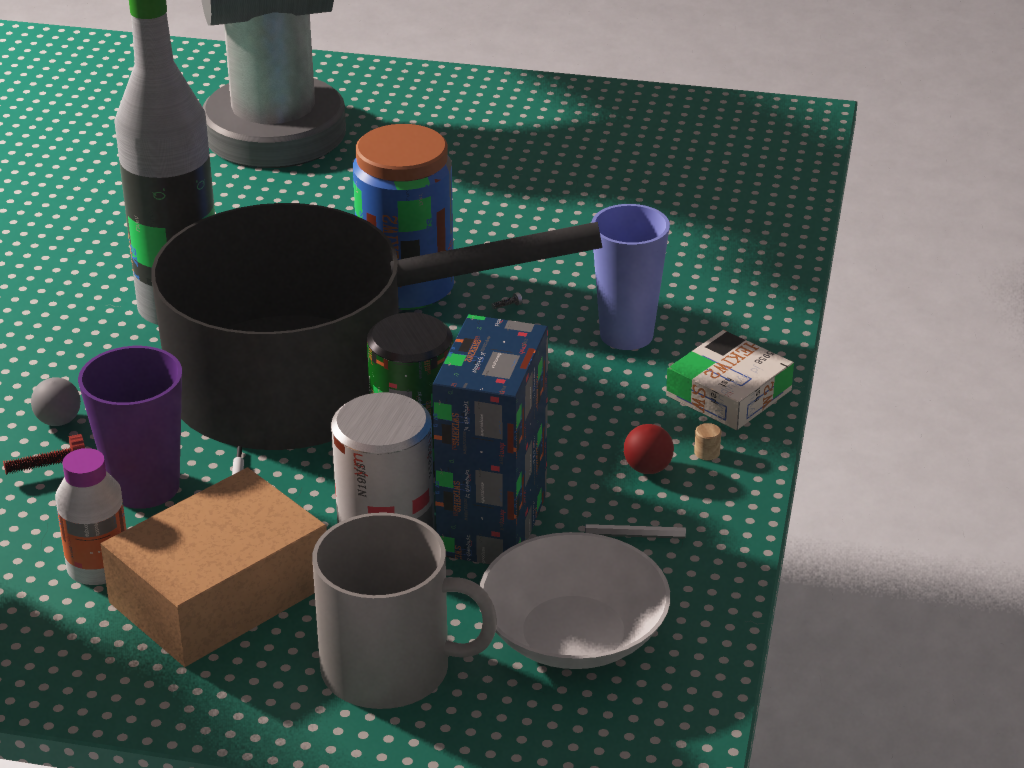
pixel [391, 185] camera range	6.0 ft
measured distance the cup at [629, 273] to pixel [187, 186]	1.2 ft
3D distance between pixel [625, 269] and the bottle at [159, 149]	1.3 ft
the bottle at [159, 149] depth from viewpoint	5.8 ft
farther item, the cup at [629, 273] vs pixel [759, 665]	the cup at [629, 273]
